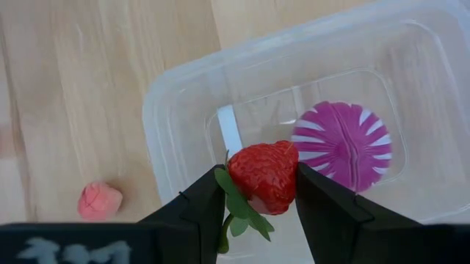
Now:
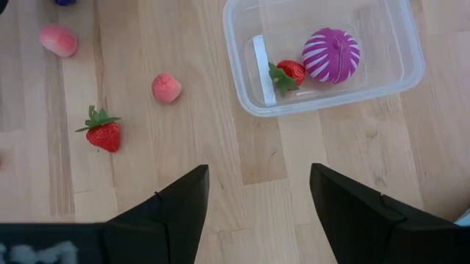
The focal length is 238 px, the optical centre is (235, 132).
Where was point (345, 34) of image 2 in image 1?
[362, 118]
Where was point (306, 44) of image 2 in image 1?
[294, 134]
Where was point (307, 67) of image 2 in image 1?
hidden
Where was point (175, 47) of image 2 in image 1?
[112, 132]
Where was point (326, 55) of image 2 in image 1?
[328, 164]
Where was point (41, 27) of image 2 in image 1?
out of view
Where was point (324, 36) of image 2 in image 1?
[322, 128]
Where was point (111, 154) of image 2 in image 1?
out of view
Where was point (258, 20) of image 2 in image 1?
[225, 81]
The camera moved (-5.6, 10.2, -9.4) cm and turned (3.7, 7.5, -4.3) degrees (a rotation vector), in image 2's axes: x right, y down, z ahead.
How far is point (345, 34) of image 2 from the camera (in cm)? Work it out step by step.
Same point in image 1: (362, 118)
Lens distortion: small
Without the rotation = (362, 118) rotated by (-3.7, -7.5, 4.3) degrees = (324, 142)
Parallax in y = 142 - 34 = 108 px
Pixels from centre = 142 - 132 = 10 px
Depth = (focal length * move down - pixels from centre * move ahead) / parallax = (238 * 10.2 - 10 * (-9.4)) / 108 = (2427.6 - (-94)) / 108 = 2521.6 / 108 = 23.3 cm
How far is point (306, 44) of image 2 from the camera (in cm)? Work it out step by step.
Same point in image 1: (294, 134)
Lens distortion: small
Without the rotation = (294, 134) rotated by (-3.7, -7.5, 4.3) degrees = (261, 152)
Parallax in y = 152 - 44 = 108 px
Pixels from centre = 152 - 132 = 20 px
Depth = (focal length * move down - pixels from centre * move ahead) / parallax = (238 * 10.2 - 20 * (-9.4)) / 108 = (2427.6 - (-188)) / 108 = 2615.6 / 108 = 24.2 cm
